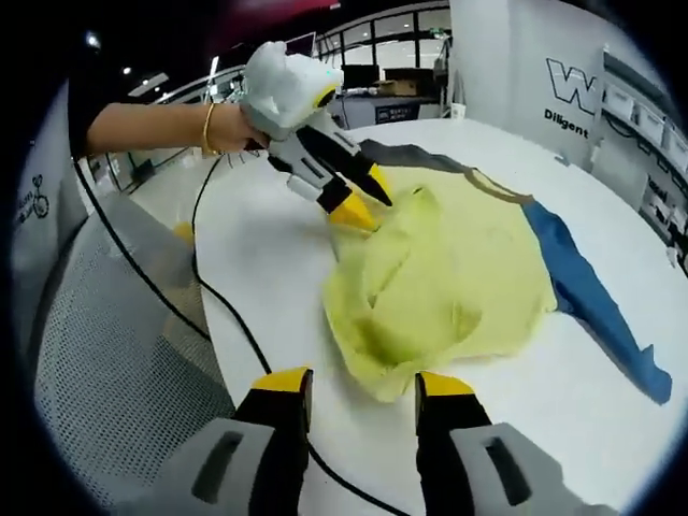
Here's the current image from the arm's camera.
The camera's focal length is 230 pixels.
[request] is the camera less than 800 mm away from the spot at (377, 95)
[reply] no
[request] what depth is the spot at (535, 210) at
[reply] 260 mm
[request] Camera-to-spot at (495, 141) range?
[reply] 567 mm
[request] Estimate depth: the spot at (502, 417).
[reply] 110 mm
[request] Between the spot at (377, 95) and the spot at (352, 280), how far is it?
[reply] 2379 mm
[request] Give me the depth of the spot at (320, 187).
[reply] 200 mm
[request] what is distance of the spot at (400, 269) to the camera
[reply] 201 mm
